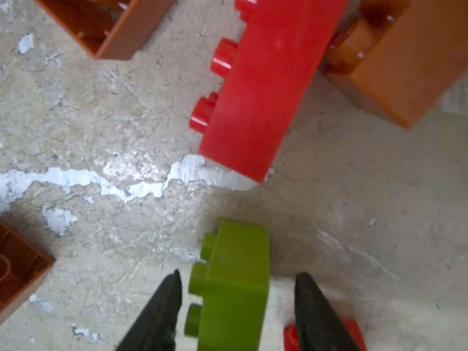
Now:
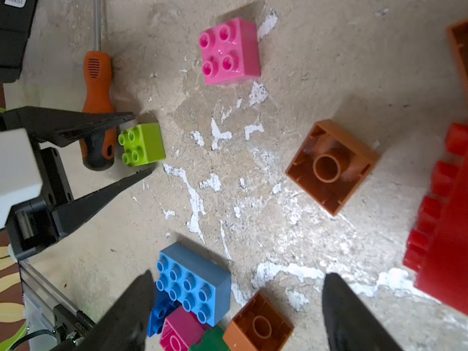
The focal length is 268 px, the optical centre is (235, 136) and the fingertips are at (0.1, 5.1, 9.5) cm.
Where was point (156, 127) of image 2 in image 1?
out of view
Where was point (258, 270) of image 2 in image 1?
out of view
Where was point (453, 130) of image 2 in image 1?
out of view
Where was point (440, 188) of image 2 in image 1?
[244, 8]
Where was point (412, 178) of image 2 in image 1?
[222, 26]
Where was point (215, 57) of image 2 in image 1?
out of view
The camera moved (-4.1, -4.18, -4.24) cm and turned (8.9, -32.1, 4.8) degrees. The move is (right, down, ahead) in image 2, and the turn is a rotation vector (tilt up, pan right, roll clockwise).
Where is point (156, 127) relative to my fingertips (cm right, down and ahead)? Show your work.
In image 1: out of view, so can't triangulate
Estimated depth ~ 23.6 cm
Right of the camera = (x - centre x) * depth / focal length = (156 - 235) * 23.6 / 268 = -7.0 cm
Down from the camera = (y - centre y) * depth / focal length = (127 - 136) * 23.6 / 268 = -0.8 cm
From the fingertips = (right, down, depth) - fingertips = (-7.0, -0.8, 23.6) - (0.1, 5.1, 9.5) = (-7.1, -5.9, 14.1) cm
If I closed now, would that point be between the fingertips? no
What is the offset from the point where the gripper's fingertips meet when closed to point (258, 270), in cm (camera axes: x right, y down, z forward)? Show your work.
In image 1: out of view, so can't triangulate
Estimated depth ~ 19.1 cm
Right of the camera ~ 1.7 cm
Down from the camera ~ 8.9 cm
From the fingertips = (right, down, depth) - fingertips = (1.7, 8.9, 19.1) - (0.1, 5.1, 9.5) = (1.6, 3.8, 9.6) cm
If I closed now, would that point be between the fingertips? no
